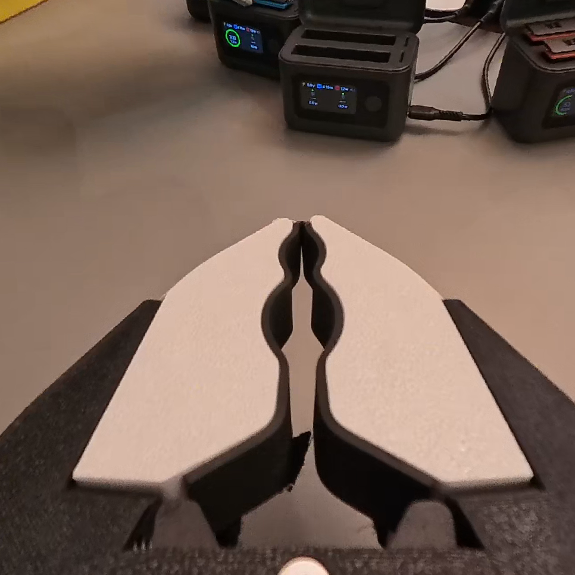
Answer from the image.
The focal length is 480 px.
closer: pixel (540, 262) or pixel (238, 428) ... pixel (238, 428)
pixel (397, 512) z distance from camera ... 3 inches
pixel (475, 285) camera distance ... 9 inches
